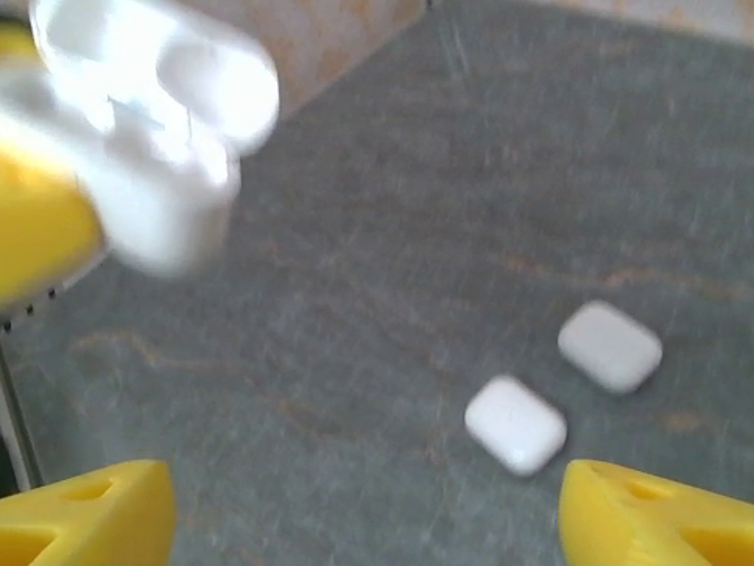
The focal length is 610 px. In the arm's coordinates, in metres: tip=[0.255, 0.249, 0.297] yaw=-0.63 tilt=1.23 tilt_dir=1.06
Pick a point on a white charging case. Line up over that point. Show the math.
White charging case: at (148, 99)
Where the gripper would land: below the picture
Gap right in the picture ≈ -0.038 m
Gap up in the picture ≈ 0.078 m
Picture right, in the arm's axes = (cos(yaw), sin(yaw)) = (cos(-0.63), sin(-0.63)) = (0.808, -0.589)
Picture up, in the arm's axes = (-sin(yaw), cos(yaw)) = (0.589, 0.808)
Move = gap right × picture right + gap up × picture up = -0.038 × (0.808, -0.589) + 0.078 × (0.589, 0.808) = (0.015, 0.085) m
New position = tip + move = (0.255, 0.249) + (0.015, 0.085) = (0.270, 0.334) m
Distance to move = √(0.015² + 0.085²) = 0.086 m
Lined up already (within 0.02 m)? 0.086 ≥ 0.02, so no
